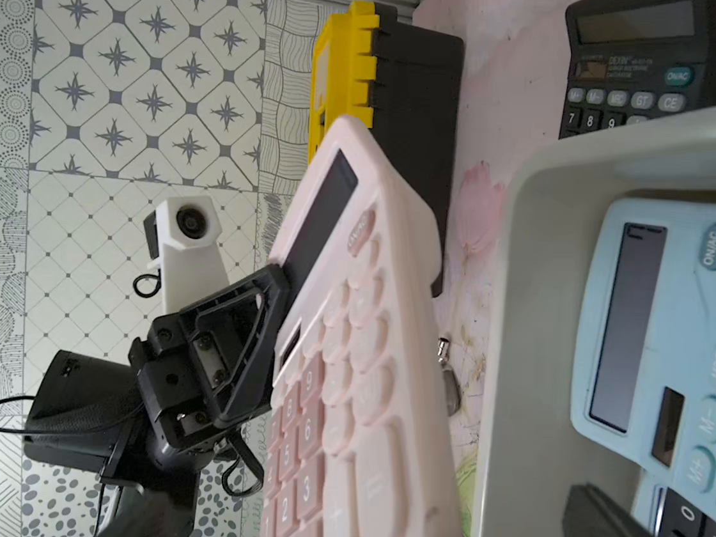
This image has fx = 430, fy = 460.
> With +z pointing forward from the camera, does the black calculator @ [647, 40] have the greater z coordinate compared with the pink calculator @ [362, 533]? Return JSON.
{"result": "yes"}
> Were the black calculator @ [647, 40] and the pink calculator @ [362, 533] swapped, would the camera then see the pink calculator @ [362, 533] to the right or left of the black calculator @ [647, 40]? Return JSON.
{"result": "right"}
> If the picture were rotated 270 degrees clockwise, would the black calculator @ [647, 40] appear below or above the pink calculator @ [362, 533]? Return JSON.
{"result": "above"}
